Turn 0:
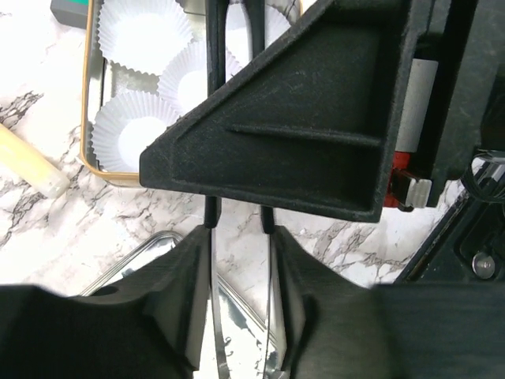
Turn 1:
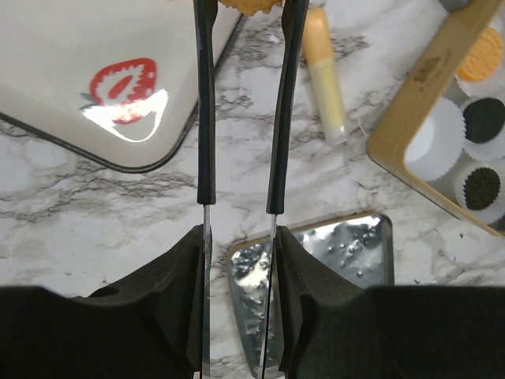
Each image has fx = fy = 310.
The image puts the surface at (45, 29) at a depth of 230 millimeters.
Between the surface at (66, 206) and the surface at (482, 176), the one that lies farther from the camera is the surface at (482, 176).
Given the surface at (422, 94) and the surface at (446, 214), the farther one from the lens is the surface at (446, 214).
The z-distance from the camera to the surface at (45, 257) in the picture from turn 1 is 283 millimeters.
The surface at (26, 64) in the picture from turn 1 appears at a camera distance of 234 millimeters.
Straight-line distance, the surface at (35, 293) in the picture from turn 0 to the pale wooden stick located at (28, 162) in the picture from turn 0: 275 millimeters.
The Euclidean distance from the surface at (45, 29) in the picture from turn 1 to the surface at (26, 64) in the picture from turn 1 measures 30 millimeters.
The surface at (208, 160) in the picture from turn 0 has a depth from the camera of 104 millimeters.
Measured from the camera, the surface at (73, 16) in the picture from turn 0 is 281 millimeters away.
